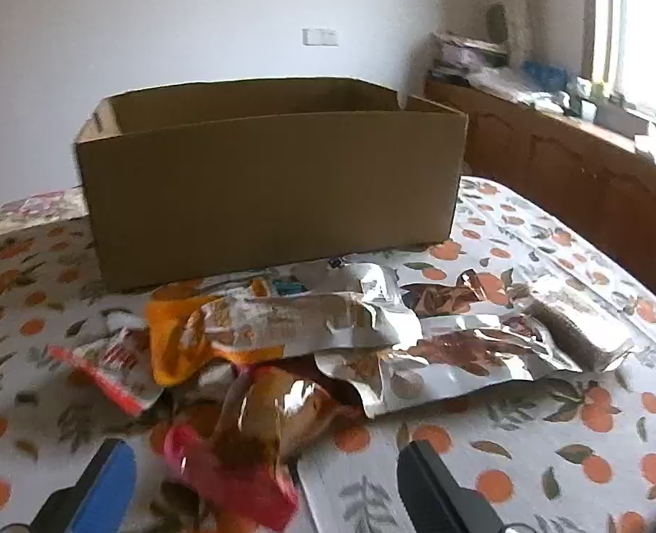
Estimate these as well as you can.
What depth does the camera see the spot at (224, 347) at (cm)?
Depth: 23.2 centimeters.
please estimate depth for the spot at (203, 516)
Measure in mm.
I'd say 164 millimeters.
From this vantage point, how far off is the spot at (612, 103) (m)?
Its depth is about 1.504 meters.
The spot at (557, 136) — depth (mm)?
It's about 1482 millimeters away.
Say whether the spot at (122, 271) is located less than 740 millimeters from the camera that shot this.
yep
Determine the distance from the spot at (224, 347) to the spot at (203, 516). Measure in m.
Straight line: 0.094 meters.
